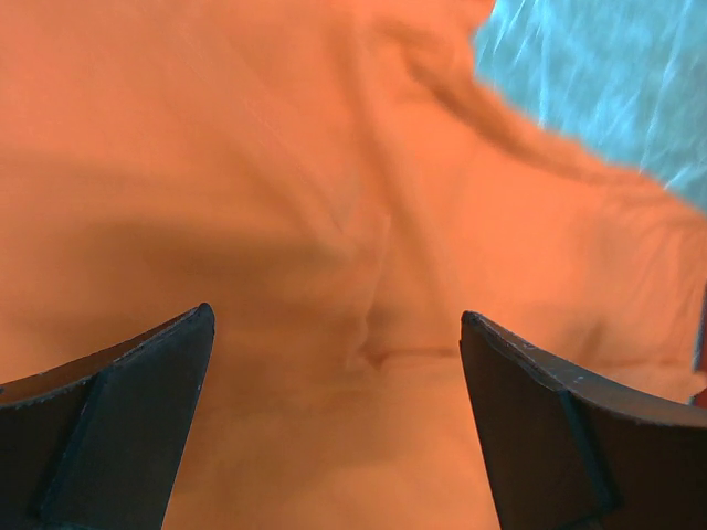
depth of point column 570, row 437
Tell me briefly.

From where the picture was taken, point column 570, row 437 is about 73 mm away.

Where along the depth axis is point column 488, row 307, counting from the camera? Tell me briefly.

The estimated depth of point column 488, row 307 from the camera is 257 mm.

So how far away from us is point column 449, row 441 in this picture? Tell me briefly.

From where the picture was taken, point column 449, row 441 is about 247 mm away.

